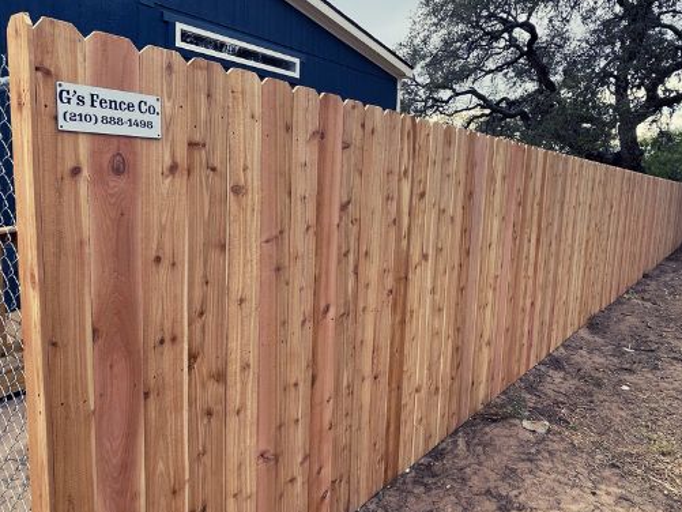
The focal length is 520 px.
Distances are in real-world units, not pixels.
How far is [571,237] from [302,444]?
3558 millimetres

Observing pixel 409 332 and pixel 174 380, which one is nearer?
pixel 174 380

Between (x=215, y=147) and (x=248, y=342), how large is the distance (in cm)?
64

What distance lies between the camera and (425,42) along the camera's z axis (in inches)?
715

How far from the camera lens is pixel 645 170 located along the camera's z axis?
18777 mm

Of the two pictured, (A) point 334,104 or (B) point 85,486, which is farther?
(A) point 334,104

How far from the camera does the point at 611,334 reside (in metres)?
5.54

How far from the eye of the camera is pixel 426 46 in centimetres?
1816

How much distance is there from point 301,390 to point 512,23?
58.2ft

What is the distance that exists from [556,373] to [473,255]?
1854 mm

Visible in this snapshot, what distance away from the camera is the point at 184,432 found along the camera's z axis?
1.56 meters

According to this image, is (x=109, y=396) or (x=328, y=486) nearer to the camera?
(x=109, y=396)

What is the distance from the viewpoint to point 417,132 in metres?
2.45

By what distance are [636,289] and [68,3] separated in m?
8.02

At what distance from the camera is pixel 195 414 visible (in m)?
1.59

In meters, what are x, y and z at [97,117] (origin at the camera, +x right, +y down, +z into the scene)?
(-0.58, -0.33, 1.25)

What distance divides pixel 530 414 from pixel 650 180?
5.82 meters

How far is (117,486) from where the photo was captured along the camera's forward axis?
1405 millimetres

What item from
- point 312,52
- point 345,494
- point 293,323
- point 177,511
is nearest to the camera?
point 177,511

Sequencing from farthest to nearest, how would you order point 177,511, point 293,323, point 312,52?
1. point 312,52
2. point 293,323
3. point 177,511

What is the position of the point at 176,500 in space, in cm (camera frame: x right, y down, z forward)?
(-48, 71, 156)

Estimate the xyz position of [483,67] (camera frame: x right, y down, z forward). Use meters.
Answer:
(5.01, -6.61, 17.99)

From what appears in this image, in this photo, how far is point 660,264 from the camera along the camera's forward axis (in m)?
10.1
